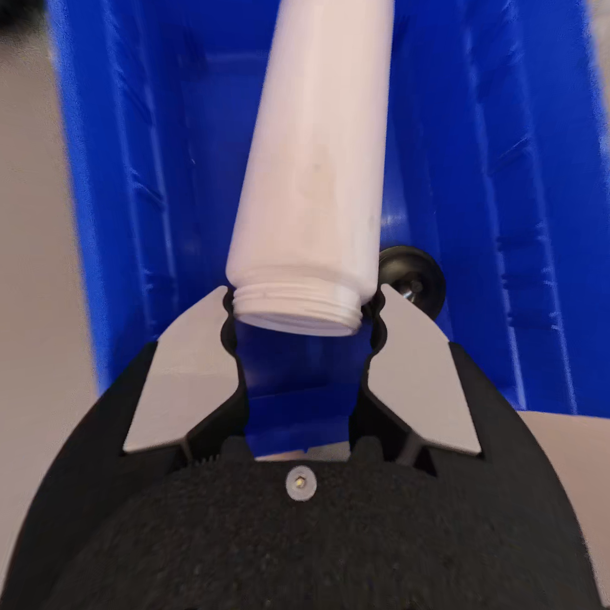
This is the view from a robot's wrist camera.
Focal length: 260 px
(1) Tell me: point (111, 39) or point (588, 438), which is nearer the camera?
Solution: Point (111, 39)
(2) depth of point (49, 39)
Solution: Approximately 18.8 cm
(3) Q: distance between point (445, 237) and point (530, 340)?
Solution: Approximately 8.9 cm
